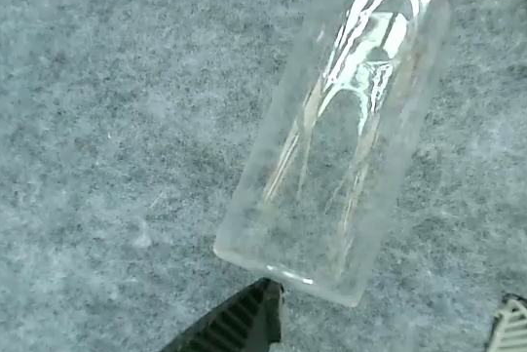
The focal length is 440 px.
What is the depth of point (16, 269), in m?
0.144
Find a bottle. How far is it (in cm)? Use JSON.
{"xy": [344, 134], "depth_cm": 14.3}
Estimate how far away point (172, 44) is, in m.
0.151
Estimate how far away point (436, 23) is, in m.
0.145
